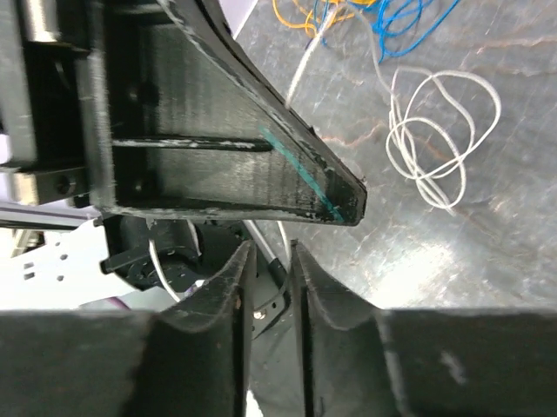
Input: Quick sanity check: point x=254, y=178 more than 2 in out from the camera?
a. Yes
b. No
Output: a
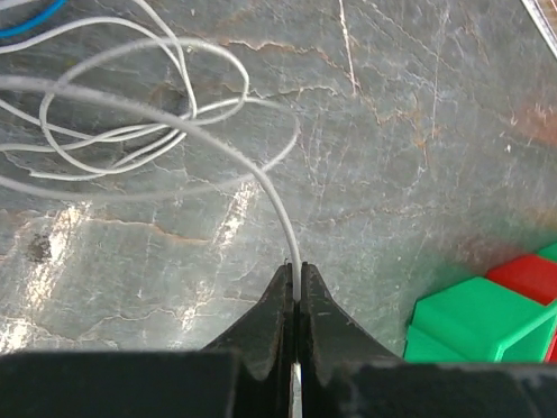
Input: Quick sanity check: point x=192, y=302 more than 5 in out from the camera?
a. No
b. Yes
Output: b
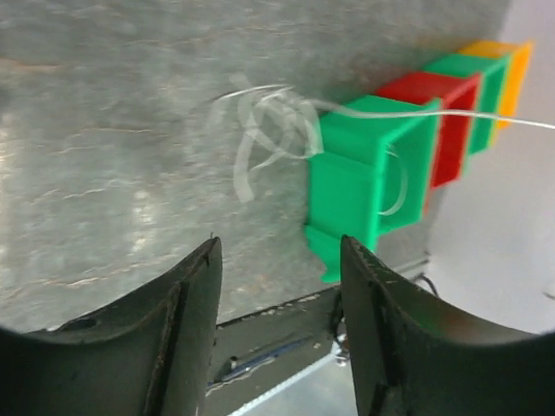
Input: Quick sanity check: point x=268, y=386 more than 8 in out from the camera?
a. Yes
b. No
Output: a
